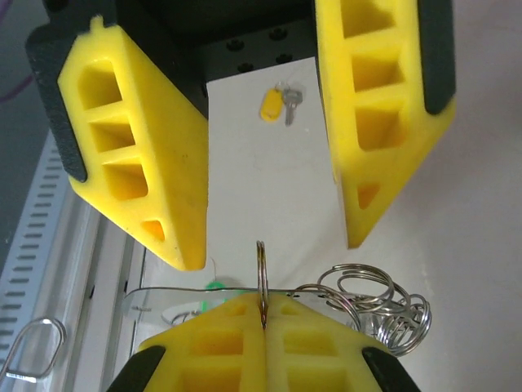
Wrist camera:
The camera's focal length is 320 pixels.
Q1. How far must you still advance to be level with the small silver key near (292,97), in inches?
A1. approximately 12.8 inches

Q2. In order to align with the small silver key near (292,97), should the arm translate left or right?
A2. right

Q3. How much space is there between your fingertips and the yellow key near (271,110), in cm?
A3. approximately 30.5 centimeters

